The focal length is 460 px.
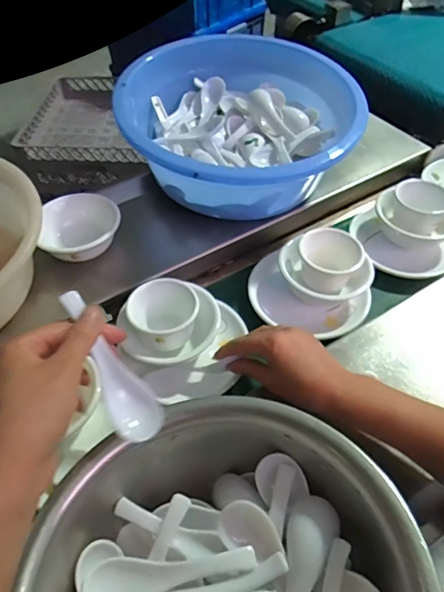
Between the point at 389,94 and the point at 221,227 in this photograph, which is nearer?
the point at 221,227

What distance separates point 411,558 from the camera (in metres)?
0.279

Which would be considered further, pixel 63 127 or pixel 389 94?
pixel 63 127

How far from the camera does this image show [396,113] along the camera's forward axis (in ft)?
3.286

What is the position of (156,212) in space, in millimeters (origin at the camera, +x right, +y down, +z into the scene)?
(-98, -125, 684)

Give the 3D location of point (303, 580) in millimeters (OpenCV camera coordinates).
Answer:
(56, 197, 317)

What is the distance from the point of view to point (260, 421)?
0.354 meters

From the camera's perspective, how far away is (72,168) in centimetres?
149.3

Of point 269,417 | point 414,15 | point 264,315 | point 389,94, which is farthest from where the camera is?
point 414,15

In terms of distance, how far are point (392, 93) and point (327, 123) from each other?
436 millimetres

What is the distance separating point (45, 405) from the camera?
0.266m

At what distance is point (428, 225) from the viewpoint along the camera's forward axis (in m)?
0.614

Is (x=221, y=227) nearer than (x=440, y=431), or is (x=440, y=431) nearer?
(x=440, y=431)

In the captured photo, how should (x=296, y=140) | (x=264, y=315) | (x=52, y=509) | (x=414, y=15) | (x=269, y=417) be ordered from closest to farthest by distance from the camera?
1. (x=52, y=509)
2. (x=269, y=417)
3. (x=264, y=315)
4. (x=296, y=140)
5. (x=414, y=15)

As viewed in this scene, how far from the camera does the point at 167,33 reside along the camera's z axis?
5.366ft

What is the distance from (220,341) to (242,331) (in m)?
0.029

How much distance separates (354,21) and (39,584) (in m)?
1.379

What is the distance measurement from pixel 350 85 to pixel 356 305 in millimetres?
301

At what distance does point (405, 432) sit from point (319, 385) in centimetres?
7.8

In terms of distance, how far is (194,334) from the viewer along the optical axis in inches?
20.56

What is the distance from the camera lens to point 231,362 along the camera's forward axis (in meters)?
0.471

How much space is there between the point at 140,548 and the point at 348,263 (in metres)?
0.386

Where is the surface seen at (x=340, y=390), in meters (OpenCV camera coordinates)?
(0.104, 0.083, 0.400)
